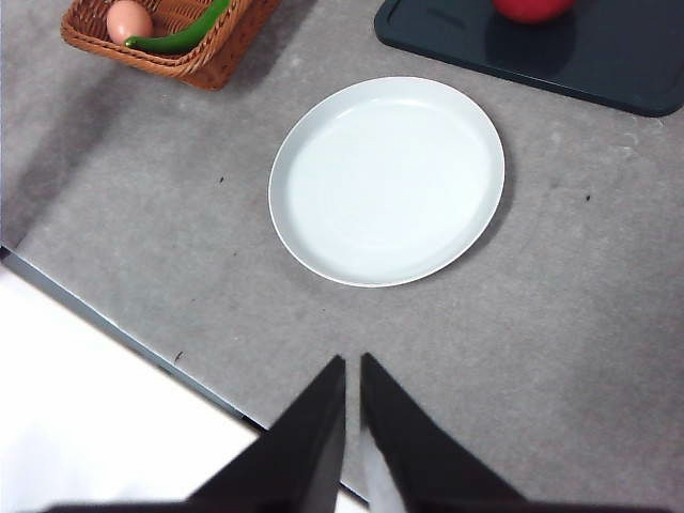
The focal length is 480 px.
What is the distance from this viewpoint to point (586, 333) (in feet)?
1.029

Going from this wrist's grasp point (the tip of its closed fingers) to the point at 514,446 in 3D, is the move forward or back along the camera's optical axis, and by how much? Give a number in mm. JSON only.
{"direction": "forward", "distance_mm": 177}

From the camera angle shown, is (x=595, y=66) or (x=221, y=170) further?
(x=221, y=170)

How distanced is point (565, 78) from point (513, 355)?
0.221 m

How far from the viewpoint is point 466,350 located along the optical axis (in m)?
0.328

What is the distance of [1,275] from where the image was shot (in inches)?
17.92

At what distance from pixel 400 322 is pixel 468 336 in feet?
0.159

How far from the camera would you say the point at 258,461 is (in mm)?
75

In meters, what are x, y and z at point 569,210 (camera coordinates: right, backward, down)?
(0.156, -0.346, -0.032)

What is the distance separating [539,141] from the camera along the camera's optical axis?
0.371 meters

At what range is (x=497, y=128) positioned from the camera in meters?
0.384

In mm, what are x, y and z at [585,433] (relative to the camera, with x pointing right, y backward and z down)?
(142, -293, 108)

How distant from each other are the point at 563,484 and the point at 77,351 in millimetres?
377

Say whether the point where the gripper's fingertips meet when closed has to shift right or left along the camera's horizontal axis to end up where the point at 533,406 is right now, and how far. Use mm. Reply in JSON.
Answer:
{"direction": "right", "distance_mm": 115}

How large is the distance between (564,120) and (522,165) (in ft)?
0.163

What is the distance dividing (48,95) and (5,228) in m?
0.162

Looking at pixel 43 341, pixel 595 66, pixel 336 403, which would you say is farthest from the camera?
pixel 43 341

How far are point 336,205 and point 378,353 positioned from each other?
12.4 centimetres

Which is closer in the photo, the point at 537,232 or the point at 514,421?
the point at 514,421

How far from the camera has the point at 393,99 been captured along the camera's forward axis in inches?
16.22

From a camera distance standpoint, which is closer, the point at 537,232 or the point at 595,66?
the point at 537,232

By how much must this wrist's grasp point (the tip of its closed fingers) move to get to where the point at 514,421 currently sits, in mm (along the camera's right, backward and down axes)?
(102, -182, 75)

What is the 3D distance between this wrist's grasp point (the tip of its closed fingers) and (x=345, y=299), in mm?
240

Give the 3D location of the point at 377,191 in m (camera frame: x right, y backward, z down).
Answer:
(0.022, -0.386, -0.051)

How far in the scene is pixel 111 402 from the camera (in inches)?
14.90

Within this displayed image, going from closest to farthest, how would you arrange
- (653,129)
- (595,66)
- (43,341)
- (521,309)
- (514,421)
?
(514,421), (521,309), (653,129), (595,66), (43,341)

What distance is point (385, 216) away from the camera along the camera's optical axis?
377 millimetres
